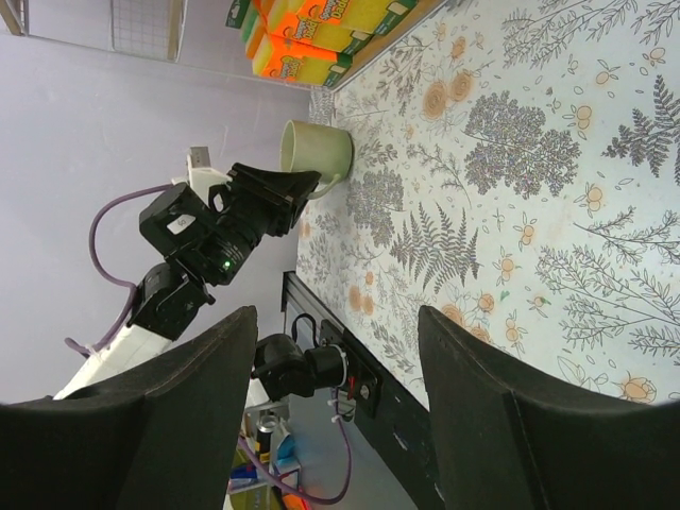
How far from the camera would you say pixel column 389, row 18 is (centimeters)?
Answer: roughly 46.9 cm
Along the viewing direction, how far away is pixel column 657, row 181 (centimeters)?
Answer: roughly 25.6 cm
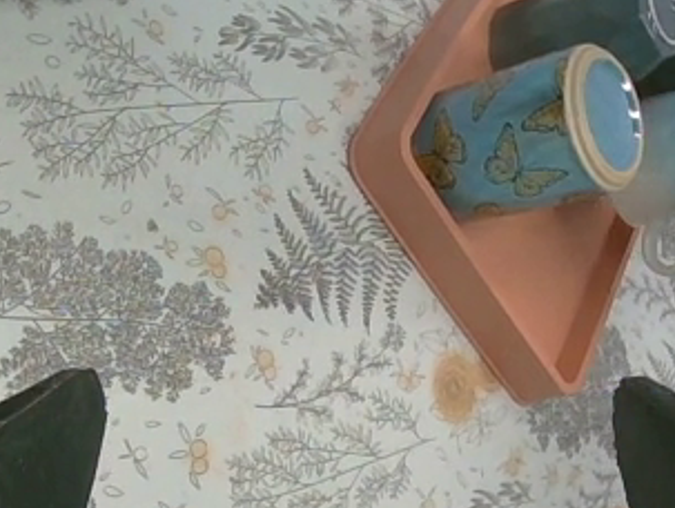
How far from the camera would you say pixel column 517, row 125 is (centimeters)?
Answer: roughly 47.6 cm
Along the viewing direction, how far away is pixel column 480, row 411 (centimeters)?
Answer: roughly 57.0 cm
